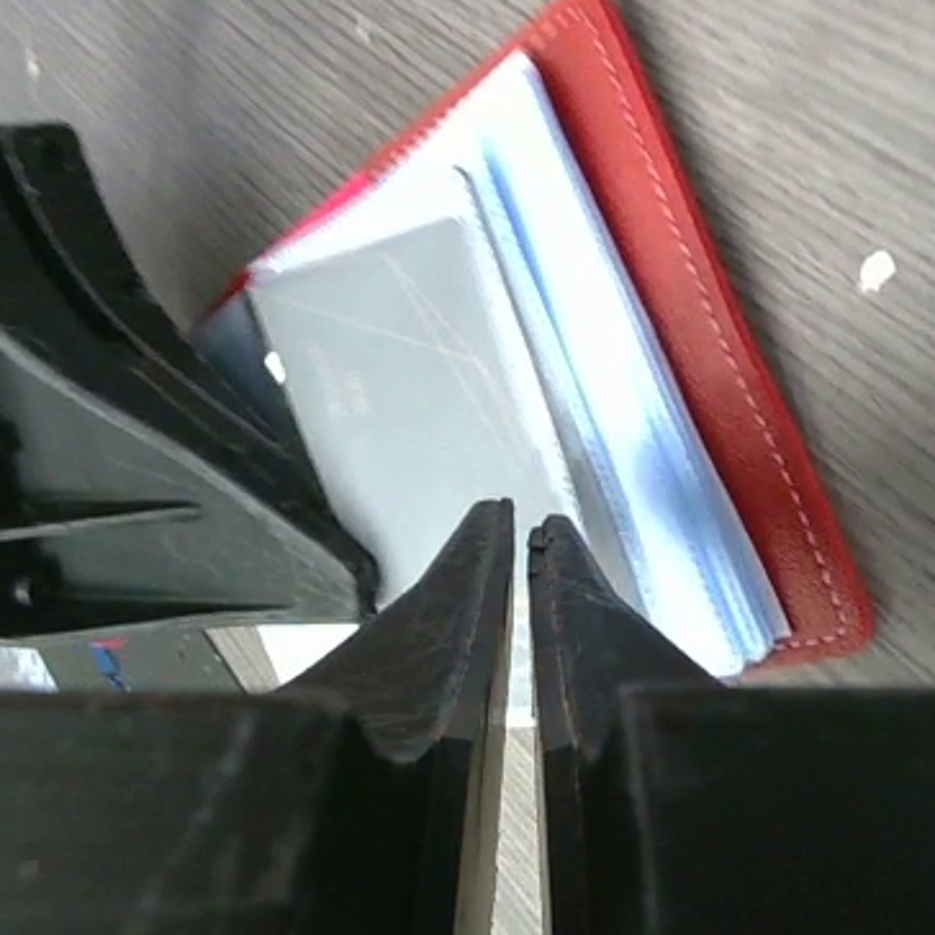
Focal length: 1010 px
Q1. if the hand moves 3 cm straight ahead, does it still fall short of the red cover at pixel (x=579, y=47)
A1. yes

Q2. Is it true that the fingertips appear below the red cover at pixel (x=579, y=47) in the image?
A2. yes

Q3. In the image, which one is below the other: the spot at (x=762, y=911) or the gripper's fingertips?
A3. the spot at (x=762, y=911)

